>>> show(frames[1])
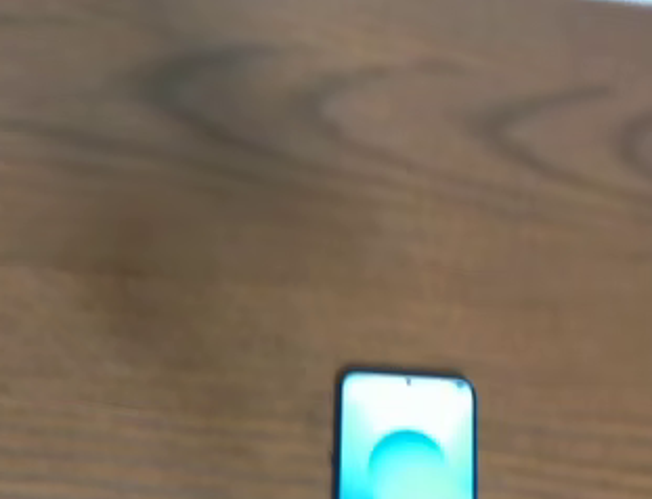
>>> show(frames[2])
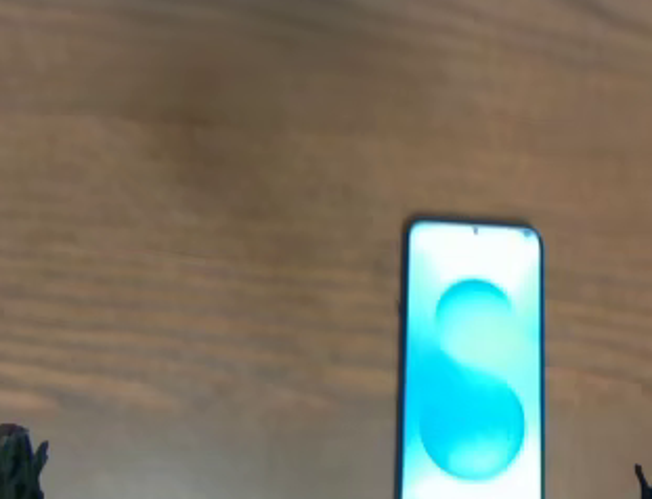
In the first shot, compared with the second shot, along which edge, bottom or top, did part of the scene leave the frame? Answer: Bottom
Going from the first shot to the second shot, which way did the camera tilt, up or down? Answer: Down
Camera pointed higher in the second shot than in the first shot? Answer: No
